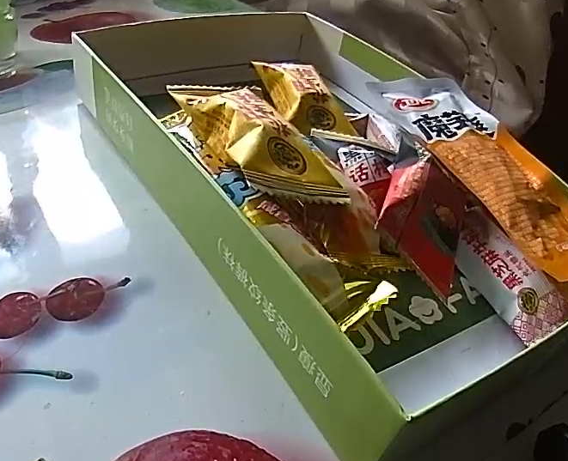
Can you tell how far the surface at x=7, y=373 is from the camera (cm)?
Roughly 13.3 cm

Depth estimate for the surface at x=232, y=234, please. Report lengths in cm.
Roughly 15.2 cm

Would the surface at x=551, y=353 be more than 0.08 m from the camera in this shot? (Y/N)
Y

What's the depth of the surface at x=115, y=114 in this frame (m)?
Roughly 0.216 m

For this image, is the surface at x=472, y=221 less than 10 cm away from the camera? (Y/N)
N

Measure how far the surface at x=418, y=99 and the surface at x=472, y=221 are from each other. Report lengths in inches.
Roughly 2.8 in

